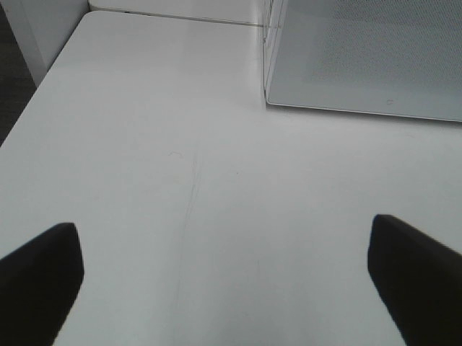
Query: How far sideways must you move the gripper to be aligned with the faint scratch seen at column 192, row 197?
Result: left by 41 mm
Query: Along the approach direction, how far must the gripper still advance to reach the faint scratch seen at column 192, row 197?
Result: ~282 mm
